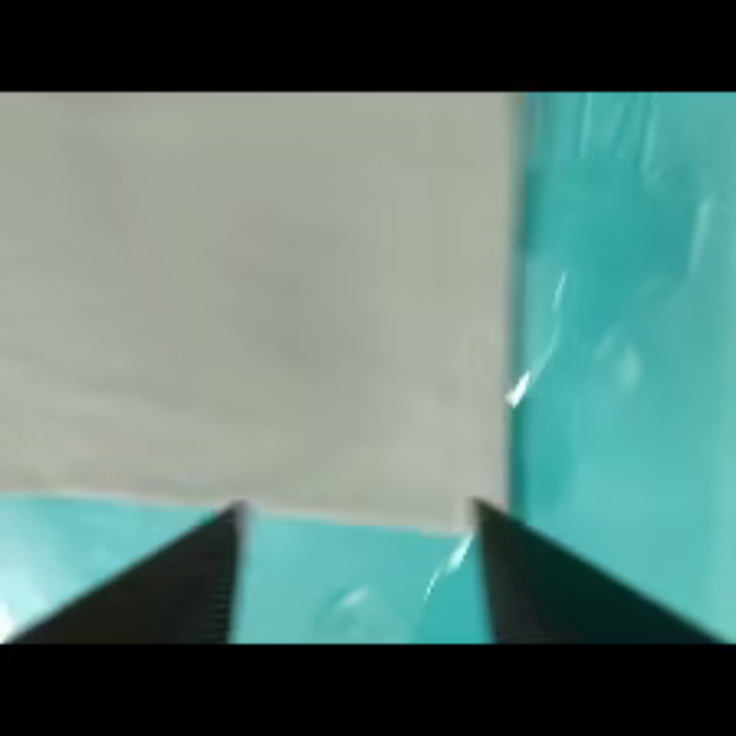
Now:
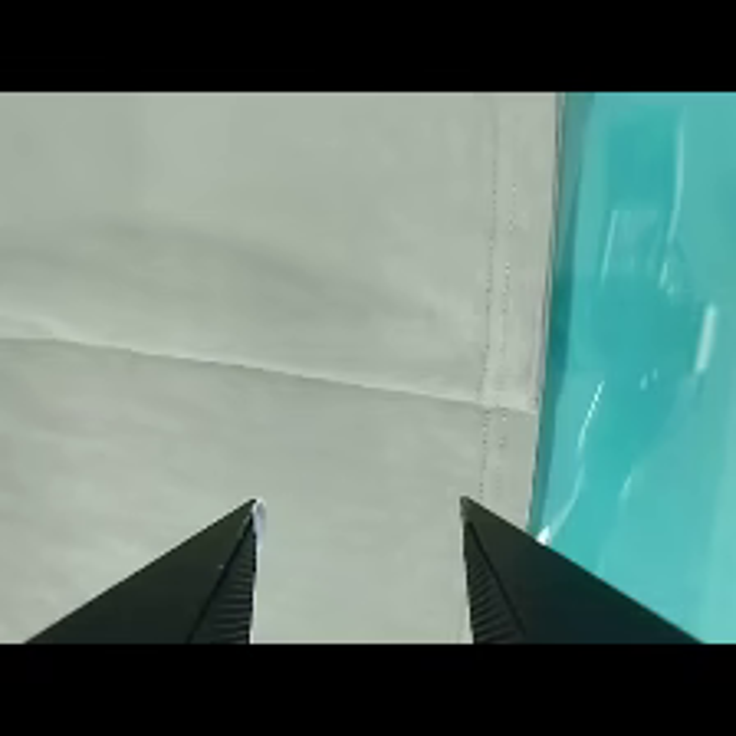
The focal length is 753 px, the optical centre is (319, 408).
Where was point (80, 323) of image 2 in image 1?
out of view
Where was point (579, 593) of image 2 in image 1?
on the gripper
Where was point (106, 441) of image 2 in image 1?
out of view
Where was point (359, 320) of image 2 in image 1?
out of view
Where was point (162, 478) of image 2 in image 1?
[19, 222]
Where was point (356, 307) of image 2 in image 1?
out of view
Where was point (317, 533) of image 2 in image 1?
[202, 253]
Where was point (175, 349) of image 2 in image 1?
out of view
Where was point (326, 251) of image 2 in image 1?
out of view
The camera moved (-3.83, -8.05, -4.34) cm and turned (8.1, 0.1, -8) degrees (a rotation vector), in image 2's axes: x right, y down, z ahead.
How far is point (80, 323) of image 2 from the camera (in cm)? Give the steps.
In image 1: out of view, so can't triangulate
Depth: about 34.3 cm
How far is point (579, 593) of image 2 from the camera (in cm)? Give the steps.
In image 1: it moves with the camera, so can't triangulate
Depth: about 11.7 cm
